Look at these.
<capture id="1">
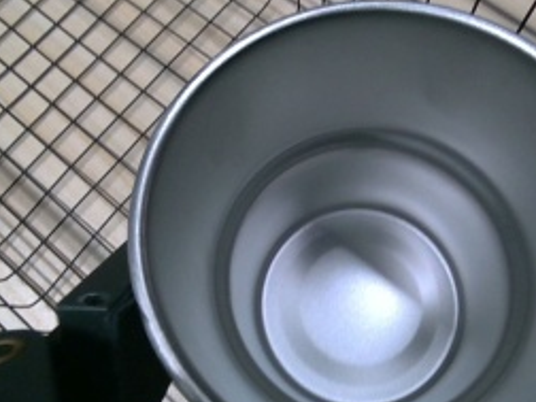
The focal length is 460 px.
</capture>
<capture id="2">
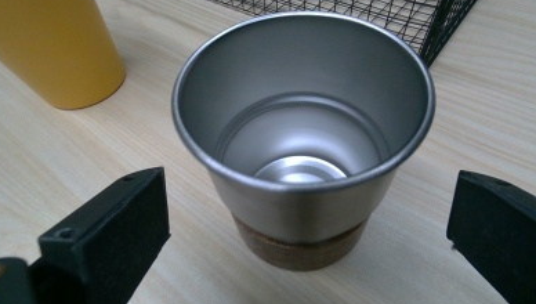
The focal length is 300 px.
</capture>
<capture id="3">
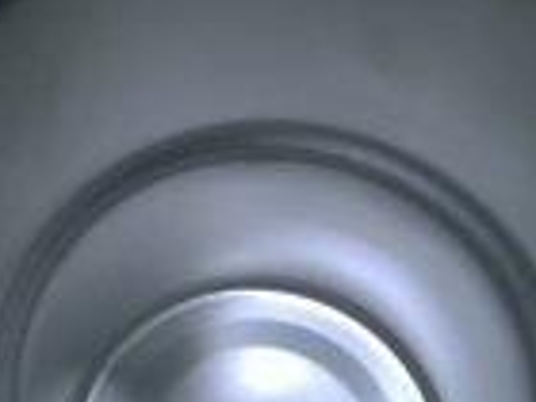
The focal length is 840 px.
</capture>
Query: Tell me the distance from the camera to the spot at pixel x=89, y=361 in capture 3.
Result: Approx. 119 millimetres.
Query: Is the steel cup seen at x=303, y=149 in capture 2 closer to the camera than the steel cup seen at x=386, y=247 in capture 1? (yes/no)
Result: No.
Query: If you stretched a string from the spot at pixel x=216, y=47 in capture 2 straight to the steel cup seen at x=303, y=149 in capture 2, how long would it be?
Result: Approx. 74 millimetres.
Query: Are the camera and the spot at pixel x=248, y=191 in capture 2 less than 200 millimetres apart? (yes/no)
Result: Yes.
